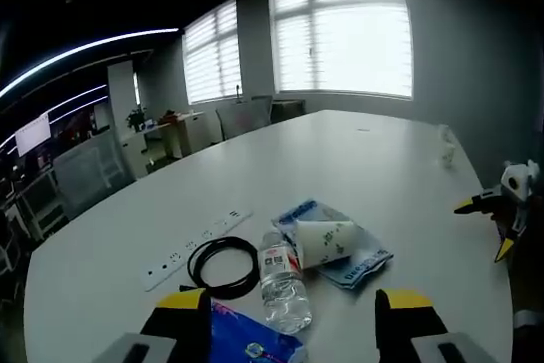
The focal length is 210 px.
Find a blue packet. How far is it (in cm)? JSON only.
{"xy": [256, 360], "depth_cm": 15.8}
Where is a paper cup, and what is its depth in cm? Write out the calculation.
Pixel: (323, 242)
Edge pixels: (327, 221), (327, 262)
Apparent size = 262 - 221 = 41 px
True size: about 5.9 cm
Depth = focal length * true size / apparent size = 210 * 5.9 / 41 = 30.2 cm
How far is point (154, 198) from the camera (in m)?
0.554
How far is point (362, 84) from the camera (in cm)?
196.8
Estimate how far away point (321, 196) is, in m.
0.509
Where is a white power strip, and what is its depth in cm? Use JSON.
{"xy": [160, 270], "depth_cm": 31.2}
